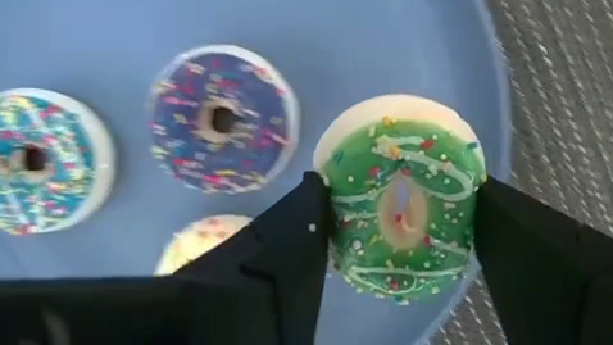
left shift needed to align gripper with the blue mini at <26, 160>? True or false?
True
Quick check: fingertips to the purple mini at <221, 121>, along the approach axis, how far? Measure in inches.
0.9in
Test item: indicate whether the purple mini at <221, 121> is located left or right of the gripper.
Left
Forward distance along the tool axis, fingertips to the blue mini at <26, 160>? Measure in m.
0.022m
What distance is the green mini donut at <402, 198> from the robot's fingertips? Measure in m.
0.015m
